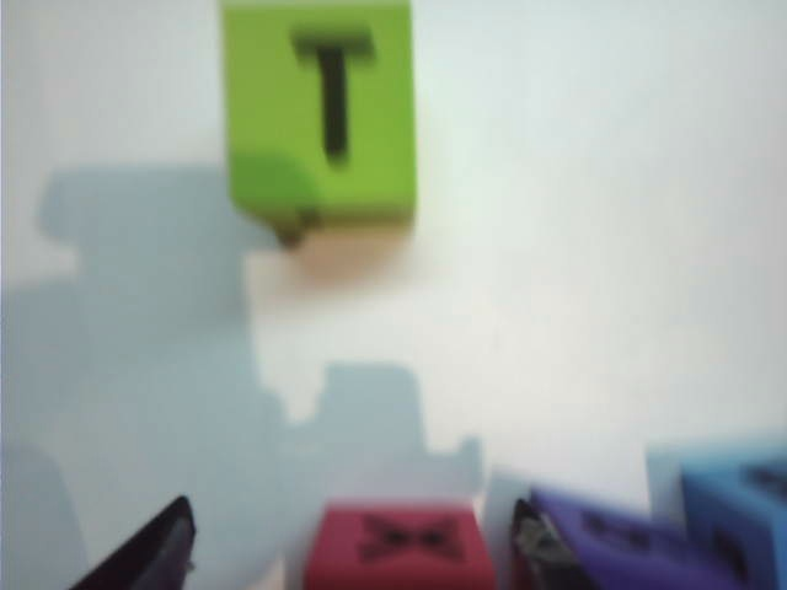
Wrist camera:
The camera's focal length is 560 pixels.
If the two vertical halves of the frame changed places, would the purple block at pixel (627,552) be found to the left of the centre line?
Answer:
yes
If the hand sits mid-frame, which side of it, right or left, has less room to spare because of the blue block at pixel (733,498)?
Answer:
right
